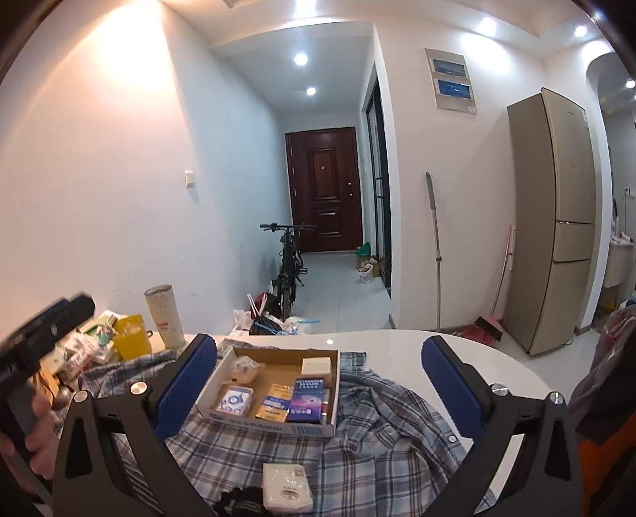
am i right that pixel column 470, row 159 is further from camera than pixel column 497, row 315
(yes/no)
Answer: No.
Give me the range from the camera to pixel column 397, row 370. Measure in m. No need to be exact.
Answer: 0.5 m.
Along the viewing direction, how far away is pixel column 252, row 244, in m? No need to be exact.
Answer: 2.3 m.
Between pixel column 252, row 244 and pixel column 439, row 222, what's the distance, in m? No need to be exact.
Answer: 1.7 m.
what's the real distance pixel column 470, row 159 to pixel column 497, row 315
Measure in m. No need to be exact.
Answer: 1.2 m.
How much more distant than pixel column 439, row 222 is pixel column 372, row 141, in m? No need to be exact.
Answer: 1.4 m.
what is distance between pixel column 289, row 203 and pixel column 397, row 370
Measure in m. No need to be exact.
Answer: 3.9 m.
